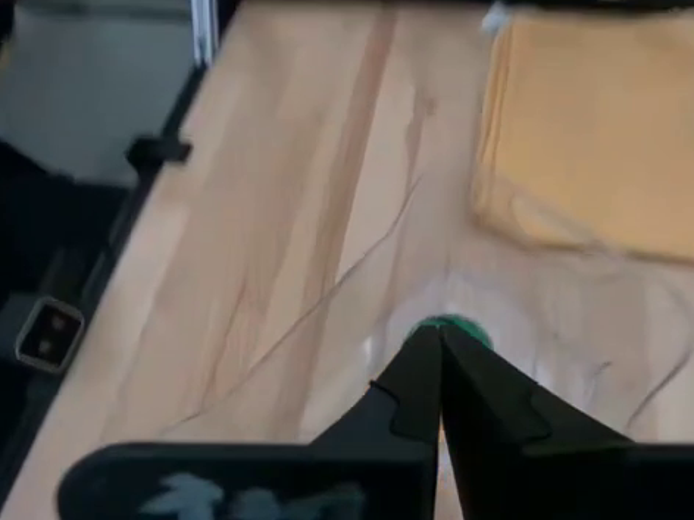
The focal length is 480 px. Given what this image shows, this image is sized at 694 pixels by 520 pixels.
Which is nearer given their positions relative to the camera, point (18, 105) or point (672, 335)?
point (672, 335)

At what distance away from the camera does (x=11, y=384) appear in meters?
0.373

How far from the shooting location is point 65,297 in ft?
1.192

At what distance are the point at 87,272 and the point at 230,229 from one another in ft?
0.379

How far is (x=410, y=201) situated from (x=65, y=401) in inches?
11.72

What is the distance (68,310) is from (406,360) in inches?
13.84

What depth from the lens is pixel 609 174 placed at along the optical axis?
367mm

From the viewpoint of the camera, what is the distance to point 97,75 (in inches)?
68.97

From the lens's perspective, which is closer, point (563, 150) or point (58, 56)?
point (563, 150)

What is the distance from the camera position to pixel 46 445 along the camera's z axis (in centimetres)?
34.5

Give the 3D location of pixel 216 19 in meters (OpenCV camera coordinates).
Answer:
(-0.133, -0.249, 0.506)

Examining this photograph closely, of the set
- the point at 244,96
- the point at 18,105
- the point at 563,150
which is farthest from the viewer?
the point at 18,105

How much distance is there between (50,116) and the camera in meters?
1.679

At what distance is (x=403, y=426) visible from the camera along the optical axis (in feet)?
0.199

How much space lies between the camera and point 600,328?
1.061 feet

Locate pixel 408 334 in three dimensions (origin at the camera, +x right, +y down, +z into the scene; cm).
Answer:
(4.5, 5.4, 34.2)

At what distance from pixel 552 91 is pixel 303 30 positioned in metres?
0.269

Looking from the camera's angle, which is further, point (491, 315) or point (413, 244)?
point (413, 244)

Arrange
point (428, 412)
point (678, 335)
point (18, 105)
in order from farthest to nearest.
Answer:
point (18, 105)
point (678, 335)
point (428, 412)

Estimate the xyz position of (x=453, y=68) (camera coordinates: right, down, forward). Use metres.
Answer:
(0.105, -0.188, 0.459)

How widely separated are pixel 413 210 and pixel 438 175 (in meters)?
0.041

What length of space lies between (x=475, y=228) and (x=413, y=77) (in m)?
0.180

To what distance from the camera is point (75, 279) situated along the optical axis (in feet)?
1.242
